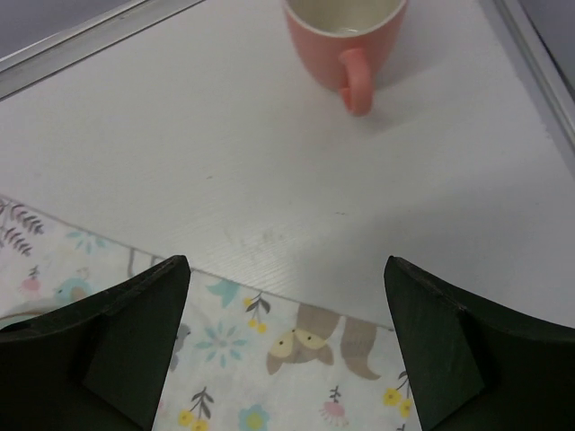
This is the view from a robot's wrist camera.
Q1. For this image, determine the depth of pixel (565,294). In m, please. Tell me briefly.
A1. In this image, the depth of pixel (565,294) is roughly 0.266 meters.

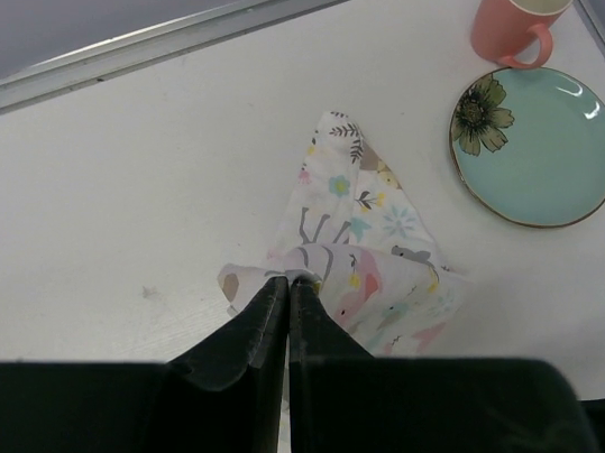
Q2. For this image, determine the depth of pixel (311,379). In m, please. Tell me briefly.
A2. In this image, the depth of pixel (311,379) is roughly 0.034 meters.

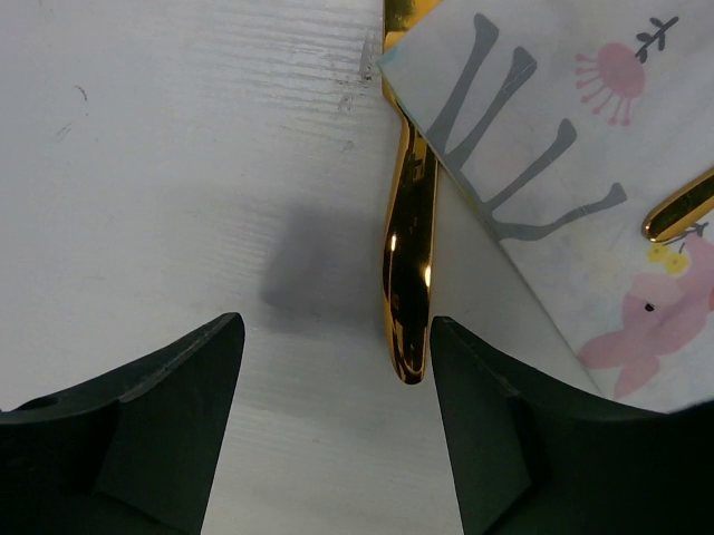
Q3. For this image, determine the depth of the gold knife located at (407,256). In m, please. Tell me briefly.
A3. In this image, the depth of the gold knife located at (407,256) is roughly 0.147 meters.

